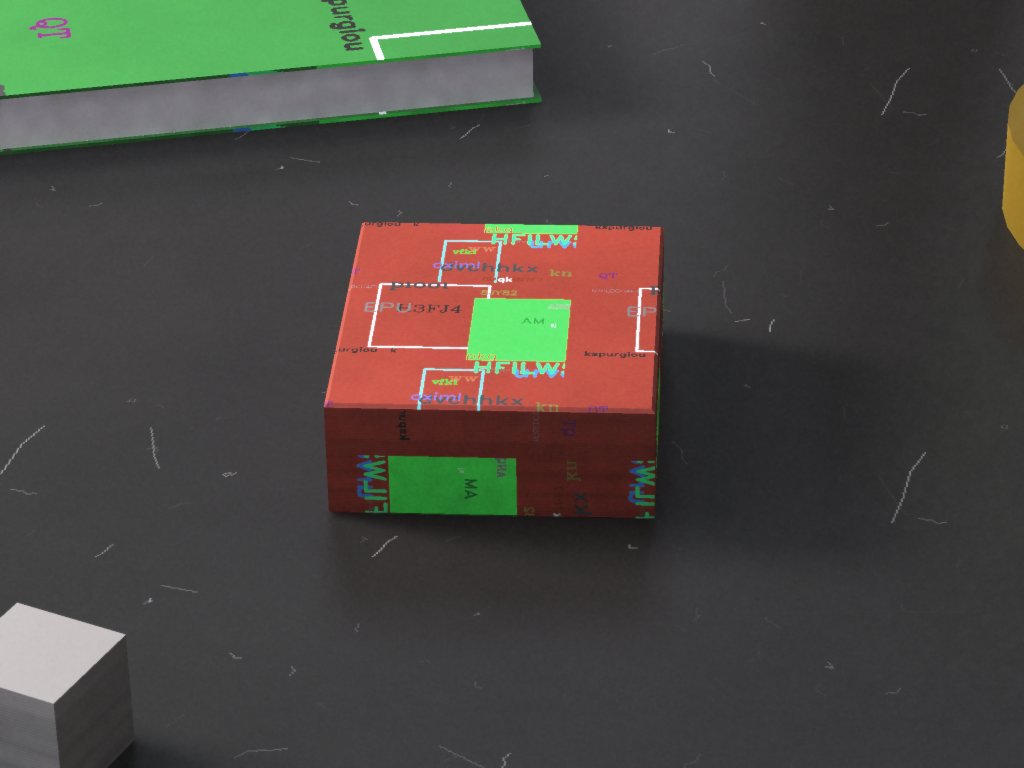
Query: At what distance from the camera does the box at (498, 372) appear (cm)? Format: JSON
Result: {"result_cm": 74.7}
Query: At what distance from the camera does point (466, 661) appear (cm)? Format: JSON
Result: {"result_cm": 70.2}
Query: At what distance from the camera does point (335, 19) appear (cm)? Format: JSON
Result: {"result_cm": 93.3}
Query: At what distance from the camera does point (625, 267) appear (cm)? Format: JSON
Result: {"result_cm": 78.7}
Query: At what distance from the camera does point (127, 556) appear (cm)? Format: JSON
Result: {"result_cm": 73.8}
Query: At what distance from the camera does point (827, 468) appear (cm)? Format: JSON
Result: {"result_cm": 76.4}
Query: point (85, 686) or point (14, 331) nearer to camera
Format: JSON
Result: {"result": "point (85, 686)"}
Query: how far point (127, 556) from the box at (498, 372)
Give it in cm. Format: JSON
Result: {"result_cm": 8.9}
